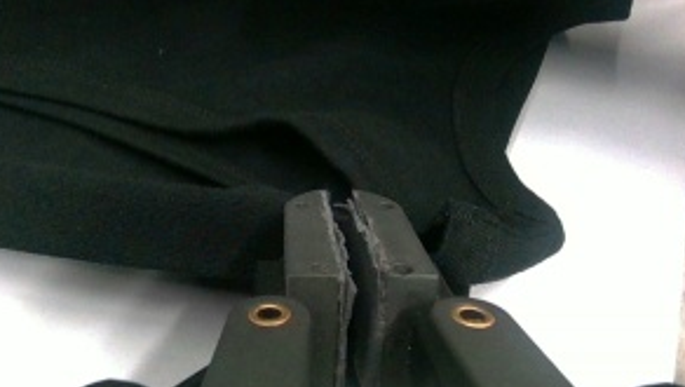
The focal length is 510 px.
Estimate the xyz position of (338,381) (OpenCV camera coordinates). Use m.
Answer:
(-0.001, 0.031, 0.084)

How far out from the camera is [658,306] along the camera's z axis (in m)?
0.176

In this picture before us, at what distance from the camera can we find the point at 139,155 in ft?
0.545

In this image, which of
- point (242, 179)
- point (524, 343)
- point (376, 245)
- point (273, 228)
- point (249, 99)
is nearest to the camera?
point (524, 343)

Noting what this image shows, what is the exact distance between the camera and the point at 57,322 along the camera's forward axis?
0.132 metres

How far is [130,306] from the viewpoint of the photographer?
0.139 m

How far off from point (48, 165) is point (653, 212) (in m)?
0.214

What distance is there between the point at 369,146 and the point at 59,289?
0.105 metres

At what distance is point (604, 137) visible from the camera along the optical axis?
22.0 cm

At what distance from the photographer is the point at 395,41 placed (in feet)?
0.732

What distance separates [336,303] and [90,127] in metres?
0.126

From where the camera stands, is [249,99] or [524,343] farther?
[249,99]

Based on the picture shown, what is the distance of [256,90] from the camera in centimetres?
19.2

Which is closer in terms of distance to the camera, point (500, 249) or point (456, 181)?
point (500, 249)

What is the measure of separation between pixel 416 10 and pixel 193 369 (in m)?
0.182

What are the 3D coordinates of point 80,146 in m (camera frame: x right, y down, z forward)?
(-0.089, -0.016, 0.165)

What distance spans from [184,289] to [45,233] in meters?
0.041

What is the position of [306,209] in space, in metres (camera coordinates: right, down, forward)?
(-0.008, 0.004, 0.114)

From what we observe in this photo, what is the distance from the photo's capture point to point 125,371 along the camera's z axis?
0.423ft

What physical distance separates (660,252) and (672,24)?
5.95 inches

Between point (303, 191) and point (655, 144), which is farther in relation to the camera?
point (655, 144)

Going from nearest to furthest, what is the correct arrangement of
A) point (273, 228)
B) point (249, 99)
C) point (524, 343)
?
1. point (524, 343)
2. point (273, 228)
3. point (249, 99)

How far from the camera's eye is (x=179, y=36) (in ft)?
0.676
